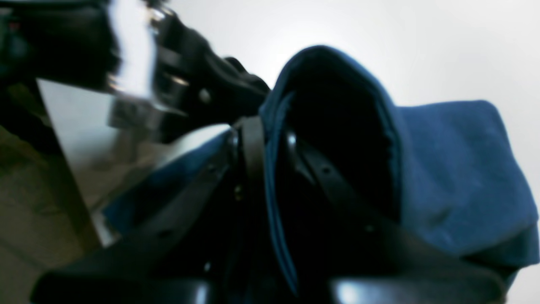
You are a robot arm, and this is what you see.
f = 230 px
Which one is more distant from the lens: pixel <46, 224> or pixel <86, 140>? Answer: Pixel <46, 224>
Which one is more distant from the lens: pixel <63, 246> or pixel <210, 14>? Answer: Pixel <63, 246>
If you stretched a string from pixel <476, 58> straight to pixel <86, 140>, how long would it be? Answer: 38.0 centimetres
